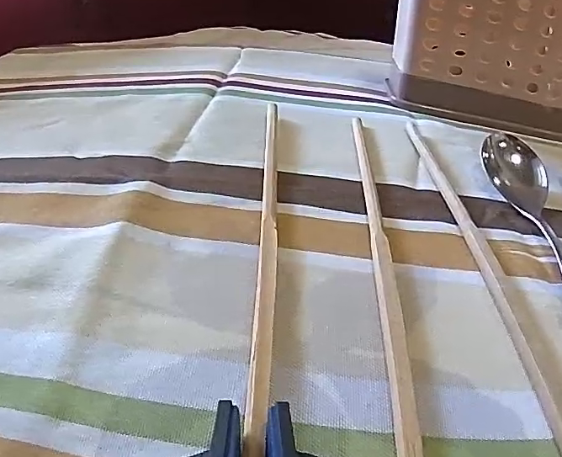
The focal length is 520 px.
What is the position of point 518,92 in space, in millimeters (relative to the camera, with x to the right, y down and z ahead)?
(162, -96, 320)

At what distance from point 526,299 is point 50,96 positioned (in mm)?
315

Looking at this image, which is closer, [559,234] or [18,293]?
[18,293]

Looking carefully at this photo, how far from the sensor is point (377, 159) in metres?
0.264

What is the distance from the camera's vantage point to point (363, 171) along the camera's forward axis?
0.812 feet

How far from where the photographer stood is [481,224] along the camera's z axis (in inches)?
8.66

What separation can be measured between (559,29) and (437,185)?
16.4cm

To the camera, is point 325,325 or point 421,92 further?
point 421,92

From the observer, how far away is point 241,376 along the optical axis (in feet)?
0.463

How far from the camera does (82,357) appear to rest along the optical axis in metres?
0.141

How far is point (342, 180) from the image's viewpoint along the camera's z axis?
242 mm

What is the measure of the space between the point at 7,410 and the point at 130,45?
39.8 centimetres

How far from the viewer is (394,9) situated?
849mm

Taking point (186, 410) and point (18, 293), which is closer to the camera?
point (186, 410)

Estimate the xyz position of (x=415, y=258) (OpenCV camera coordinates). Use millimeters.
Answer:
(52, 11, 195)

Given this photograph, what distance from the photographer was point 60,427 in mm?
120

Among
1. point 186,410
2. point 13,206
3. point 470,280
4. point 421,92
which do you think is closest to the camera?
point 186,410

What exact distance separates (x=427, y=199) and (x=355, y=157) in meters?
0.048

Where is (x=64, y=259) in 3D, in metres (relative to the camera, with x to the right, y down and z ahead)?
(-0.080, 0.010, 0.179)

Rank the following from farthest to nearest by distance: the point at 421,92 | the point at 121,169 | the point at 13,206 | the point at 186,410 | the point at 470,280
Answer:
the point at 421,92
the point at 121,169
the point at 13,206
the point at 470,280
the point at 186,410

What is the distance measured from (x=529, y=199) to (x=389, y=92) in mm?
157

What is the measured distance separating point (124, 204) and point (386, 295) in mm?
114

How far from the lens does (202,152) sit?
0.840ft
